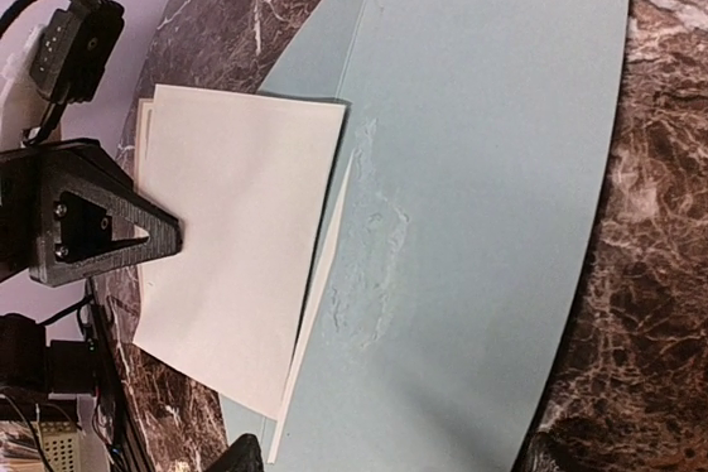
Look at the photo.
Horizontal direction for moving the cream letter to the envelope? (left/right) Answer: right
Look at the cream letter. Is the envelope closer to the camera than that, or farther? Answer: closer
